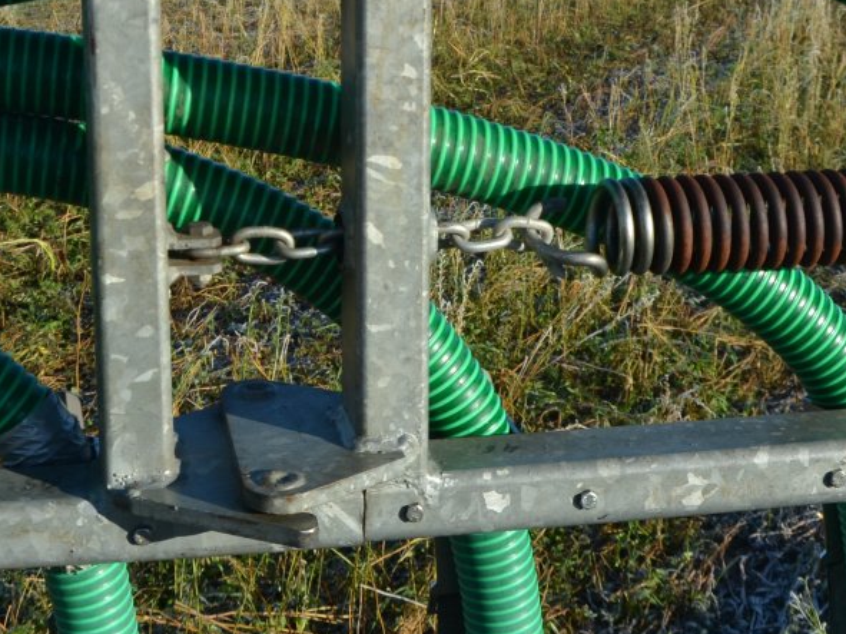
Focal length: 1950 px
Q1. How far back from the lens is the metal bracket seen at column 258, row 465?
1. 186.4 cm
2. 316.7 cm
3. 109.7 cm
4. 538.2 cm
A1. 3

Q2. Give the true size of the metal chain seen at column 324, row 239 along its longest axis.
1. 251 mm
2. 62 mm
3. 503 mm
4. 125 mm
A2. 1

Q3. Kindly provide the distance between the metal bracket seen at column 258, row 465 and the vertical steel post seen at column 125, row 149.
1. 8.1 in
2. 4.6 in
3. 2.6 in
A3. 1

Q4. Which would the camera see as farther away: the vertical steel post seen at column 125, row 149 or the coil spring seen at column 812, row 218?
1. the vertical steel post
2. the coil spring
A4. 2

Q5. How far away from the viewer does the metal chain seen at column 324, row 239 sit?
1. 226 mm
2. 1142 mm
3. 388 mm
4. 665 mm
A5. 2

